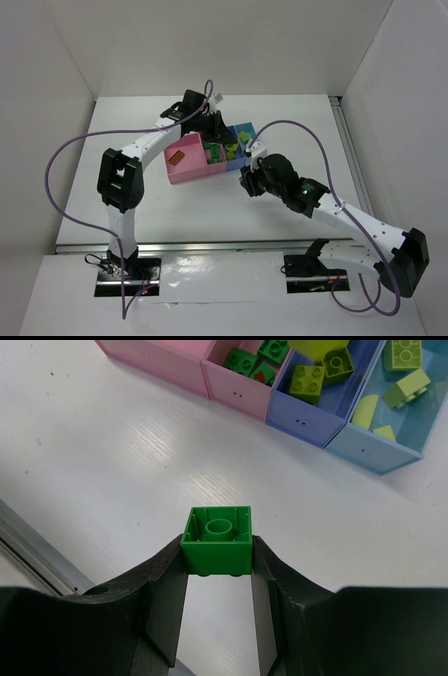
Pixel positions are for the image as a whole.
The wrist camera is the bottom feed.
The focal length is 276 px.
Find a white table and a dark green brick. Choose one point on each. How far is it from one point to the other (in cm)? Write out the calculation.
White table: pixel (106, 466), depth ≈ 33.2 cm
Dark green brick: pixel (217, 538), depth ≈ 13.3 cm
Difference across the image ≈ 15.8 cm
Depth difference = 33.2 - 13.3 = 19.9 cm
Distance = √(difference across the image² + depth difference²) = √(15.8² + 19.9²) = 25.4 cm
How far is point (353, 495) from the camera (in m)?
0.314
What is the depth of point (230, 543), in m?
0.124
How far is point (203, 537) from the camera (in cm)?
14.9
